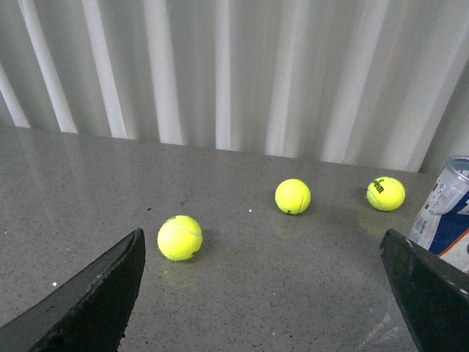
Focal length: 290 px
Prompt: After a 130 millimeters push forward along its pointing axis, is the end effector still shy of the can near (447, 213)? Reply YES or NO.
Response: YES

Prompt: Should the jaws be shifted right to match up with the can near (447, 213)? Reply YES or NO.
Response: YES

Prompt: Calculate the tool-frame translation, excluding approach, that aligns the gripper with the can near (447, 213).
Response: right: 237 millimeters and down: 130 millimeters

